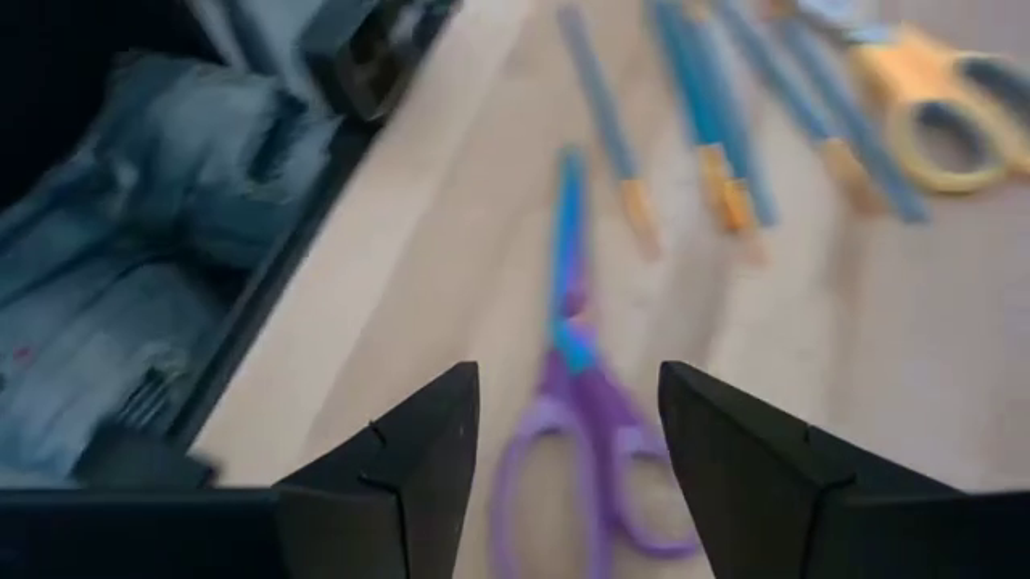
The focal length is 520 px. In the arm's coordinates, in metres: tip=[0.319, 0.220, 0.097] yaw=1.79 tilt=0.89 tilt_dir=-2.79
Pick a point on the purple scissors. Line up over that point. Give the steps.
Purple scissors: at (588, 435)
Going straight down, the gripper lands at: (584, 468)
Offset right in the picture ≈ 0.002 m
Offset up in the picture ≈ 0.011 m
Picture right, in the arm's axes = (cos(yaw), sin(yaw)) = (cos(1.79), sin(1.79)) = (-0.217, 0.976)
Picture up, in the arm's axes = (-sin(yaw), cos(yaw)) = (-0.976, -0.217)
Move = offset right × picture right + offset up × picture up = 0.002 × (-0.217, 0.976) + 0.011 × (-0.976, -0.217) = (-0.011, 0.000) m
Target = tip + move = (0.319, 0.220) + (-0.011, 0.000) = (0.308, 0.220) m
Length of the move = √((-0.011)² + 0.000²) = 0.011 m
Lined up before moving (within 0.02 m)? 0.011 < 0.02, so yes
